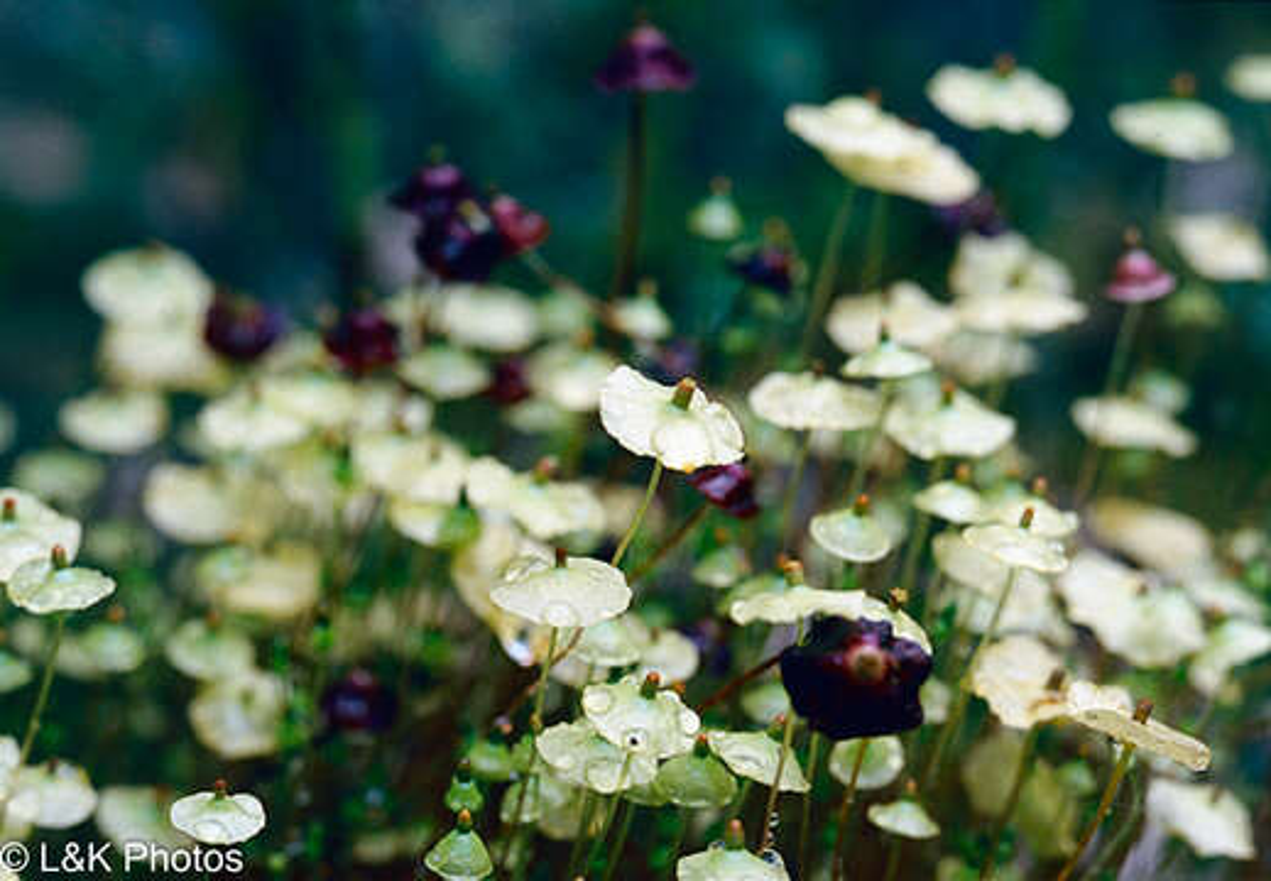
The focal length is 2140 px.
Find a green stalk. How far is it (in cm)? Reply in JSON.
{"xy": [966, 686], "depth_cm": 14.2}
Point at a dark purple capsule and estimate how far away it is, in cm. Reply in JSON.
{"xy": [855, 679], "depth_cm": 12.4}
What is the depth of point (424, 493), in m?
0.15
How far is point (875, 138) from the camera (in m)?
0.16
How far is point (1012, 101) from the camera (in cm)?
17.5
